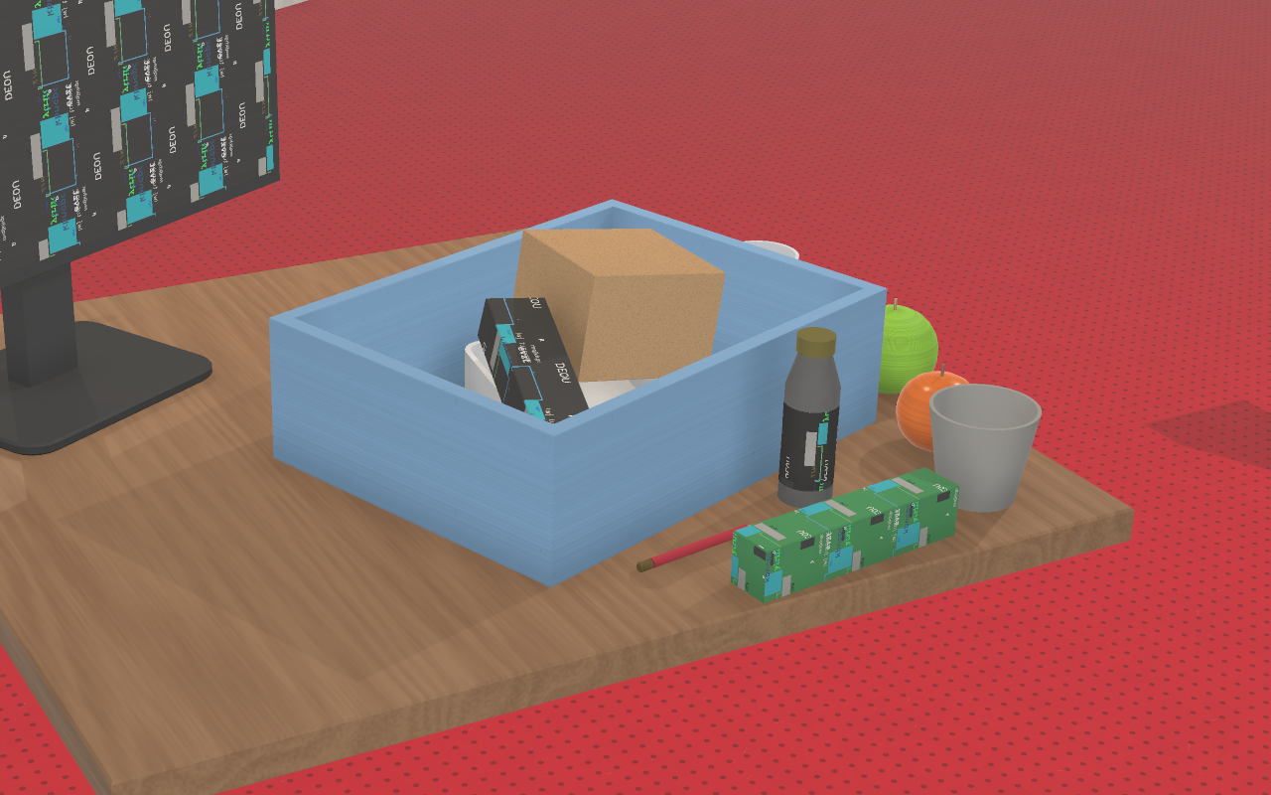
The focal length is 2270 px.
[request] Tell me the distance from the viewpoint to the pen at pixel (687, 550). Round it. Spell it out.
[reply] one hundred sixty-seven centimetres
[request] Work out how far the bottle at pixel (809, 420) is from the camera's viewpoint. Round it. Spell it out.
[reply] one hundred seventy-two centimetres
[request] Need depth of the box at pixel (843, 534) from the camera. Round it. Spell it out.
[reply] one hundred sixty-four centimetres
